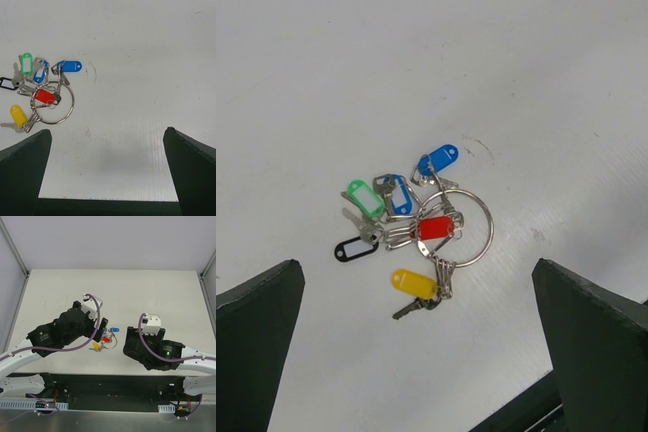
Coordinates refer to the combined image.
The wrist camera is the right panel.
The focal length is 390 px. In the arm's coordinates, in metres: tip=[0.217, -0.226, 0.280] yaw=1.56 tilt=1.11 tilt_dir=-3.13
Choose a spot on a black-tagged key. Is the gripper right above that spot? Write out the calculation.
Black-tagged key: at (354, 248)
Where the gripper would land: (433, 295)
Offset right in the picture: about -0.084 m
Offset up in the picture: about 0.048 m
Picture right, in the arm's axes = (cos(yaw), sin(yaw)) = (cos(1.56), sin(1.56)) = (0.011, 1.000)
Picture up, in the arm's axes = (-sin(yaw), cos(yaw)) = (-1.000, 0.011)
Move = offset right * picture right + offset up * picture up = -0.084 * (0.011, 1.000) + 0.048 * (-1.000, 0.011) = (-0.049, -0.083) m
Goal = tip + move = (0.217, -0.226) + (-0.049, -0.083) = (0.168, -0.309) m
Distance to move = sqrt((-0.049)^2 + (-0.083)^2) = 0.096 m
Lined up (within 0.02 m)? 0.096 >= 0.02, so no
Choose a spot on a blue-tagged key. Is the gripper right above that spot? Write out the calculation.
Blue-tagged key: at (437, 160)
Where the gripper would land: (433, 295)
Offset right in the picture: about 0.004 m
Offset up in the picture: about 0.144 m
Picture right, in the arm's axes = (cos(yaw), sin(yaw)) = (cos(1.56), sin(1.56)) = (0.011, 1.000)
Picture up, in the arm's axes = (-sin(yaw), cos(yaw)) = (-1.000, 0.011)
Move = offset right * picture right + offset up * picture up = 0.004 * (0.011, 1.000) + 0.144 * (-1.000, 0.011) = (-0.144, 0.006) m
Goal = tip + move = (0.217, -0.226) + (-0.144, 0.006) = (0.073, -0.220) m
Distance to move = sqrt((-0.144)^2 + 0.006^2) = 0.144 m
Lined up (within 0.02 m)? 0.144 >= 0.02, so no
